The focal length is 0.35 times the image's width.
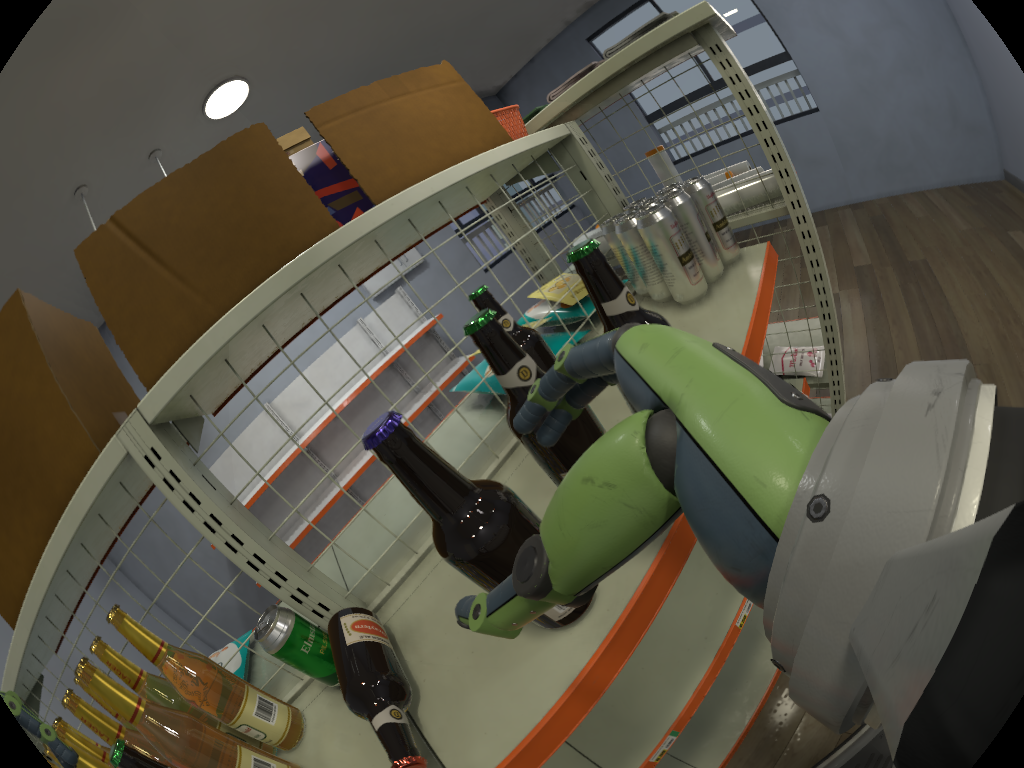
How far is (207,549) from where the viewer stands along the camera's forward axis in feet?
5.977

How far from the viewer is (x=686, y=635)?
0.432 metres

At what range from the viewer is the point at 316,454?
2375mm

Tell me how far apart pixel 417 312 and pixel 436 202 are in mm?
2533

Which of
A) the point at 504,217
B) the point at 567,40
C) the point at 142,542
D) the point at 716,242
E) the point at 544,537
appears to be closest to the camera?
the point at 544,537

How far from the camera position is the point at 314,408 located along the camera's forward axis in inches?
93.99

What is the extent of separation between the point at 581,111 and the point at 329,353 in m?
2.430

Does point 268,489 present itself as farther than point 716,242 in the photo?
Yes

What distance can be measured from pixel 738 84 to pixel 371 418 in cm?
280.9

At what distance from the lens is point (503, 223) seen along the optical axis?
3.285ft

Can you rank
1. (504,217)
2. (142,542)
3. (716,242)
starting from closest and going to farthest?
(716,242) < (504,217) < (142,542)

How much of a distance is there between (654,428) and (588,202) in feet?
2.497

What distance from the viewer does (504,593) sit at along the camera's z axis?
0.355ft

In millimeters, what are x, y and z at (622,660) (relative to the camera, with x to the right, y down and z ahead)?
(88, 220, 219)

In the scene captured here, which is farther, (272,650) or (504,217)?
(504,217)

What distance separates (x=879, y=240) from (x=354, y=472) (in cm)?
409.2

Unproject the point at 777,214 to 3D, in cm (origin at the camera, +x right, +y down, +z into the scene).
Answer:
(53.1, -33.9, 52.9)

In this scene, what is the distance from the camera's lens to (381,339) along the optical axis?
8.884ft

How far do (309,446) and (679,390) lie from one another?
109.36 inches

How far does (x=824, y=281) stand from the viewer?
1.700ft

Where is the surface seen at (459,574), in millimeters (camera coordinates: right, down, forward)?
(-61, 221, 377)

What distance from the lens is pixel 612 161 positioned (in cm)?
339.7

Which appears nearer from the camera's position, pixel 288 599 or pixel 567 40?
pixel 288 599
